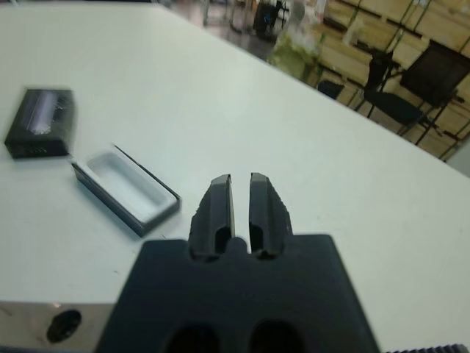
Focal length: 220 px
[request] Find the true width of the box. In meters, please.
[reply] That'd be about 0.051 meters.
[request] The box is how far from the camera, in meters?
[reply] 0.235 meters.
